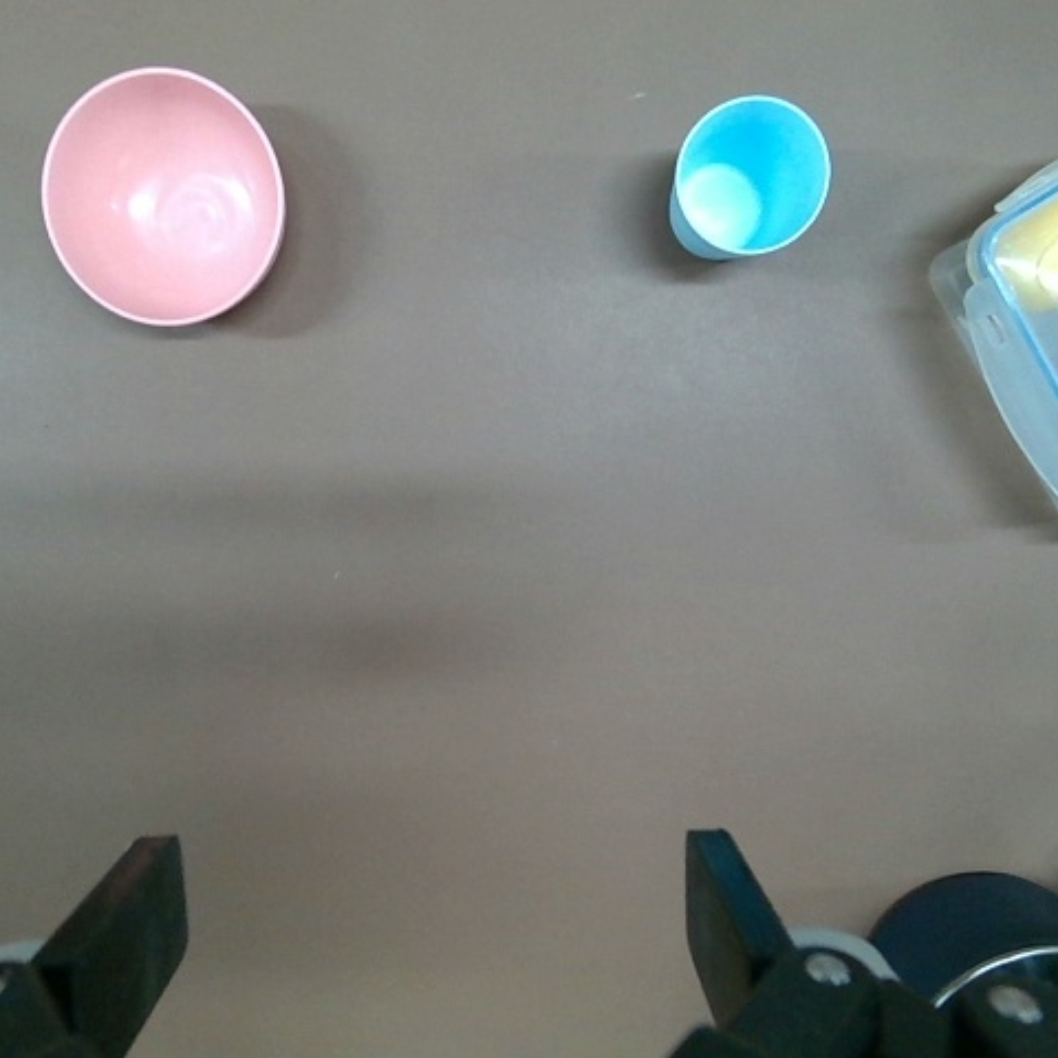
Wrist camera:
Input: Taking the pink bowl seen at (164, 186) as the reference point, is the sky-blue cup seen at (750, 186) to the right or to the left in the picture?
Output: Right
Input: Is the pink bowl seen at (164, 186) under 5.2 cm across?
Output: No
